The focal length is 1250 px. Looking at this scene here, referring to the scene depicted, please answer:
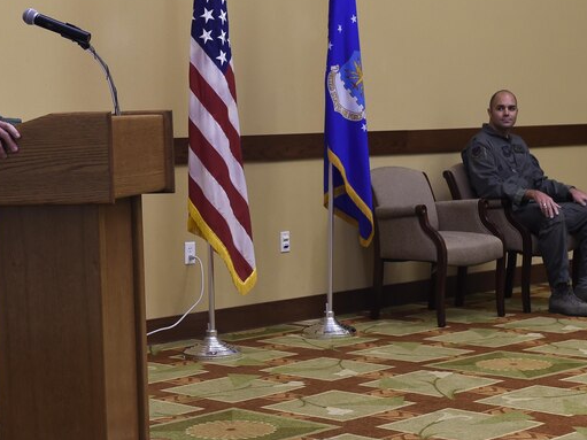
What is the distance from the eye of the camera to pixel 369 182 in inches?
264

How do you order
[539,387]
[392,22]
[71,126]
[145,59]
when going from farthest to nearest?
1. [392,22]
2. [145,59]
3. [539,387]
4. [71,126]

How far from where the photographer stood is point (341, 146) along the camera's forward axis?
6577 mm

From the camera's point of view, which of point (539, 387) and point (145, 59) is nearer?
point (539, 387)

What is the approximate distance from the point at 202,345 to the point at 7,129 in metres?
3.03

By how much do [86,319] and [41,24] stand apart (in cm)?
76

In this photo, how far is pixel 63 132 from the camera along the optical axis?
123 inches

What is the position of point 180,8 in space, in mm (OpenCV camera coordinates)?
(-570, -1071, 6330)

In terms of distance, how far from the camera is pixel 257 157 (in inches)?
265

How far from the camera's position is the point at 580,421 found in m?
4.48

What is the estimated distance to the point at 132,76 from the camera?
20.1 ft

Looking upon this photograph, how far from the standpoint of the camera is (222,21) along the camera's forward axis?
19.5 ft

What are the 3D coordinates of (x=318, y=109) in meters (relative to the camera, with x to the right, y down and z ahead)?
(0.14, -0.62, 7.08)

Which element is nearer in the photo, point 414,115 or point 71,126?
point 71,126

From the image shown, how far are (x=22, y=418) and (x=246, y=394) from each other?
1847 mm

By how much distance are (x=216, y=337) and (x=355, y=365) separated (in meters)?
0.77

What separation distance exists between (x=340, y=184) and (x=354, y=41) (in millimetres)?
757

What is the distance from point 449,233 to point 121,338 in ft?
13.1

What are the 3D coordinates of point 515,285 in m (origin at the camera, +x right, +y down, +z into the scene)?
(1.47, 0.43, 8.41)

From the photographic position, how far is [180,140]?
6303 mm

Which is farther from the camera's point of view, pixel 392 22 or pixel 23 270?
pixel 392 22

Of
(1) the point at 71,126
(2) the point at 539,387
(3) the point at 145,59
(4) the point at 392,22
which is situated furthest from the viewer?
(4) the point at 392,22

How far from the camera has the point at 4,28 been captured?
5562 millimetres
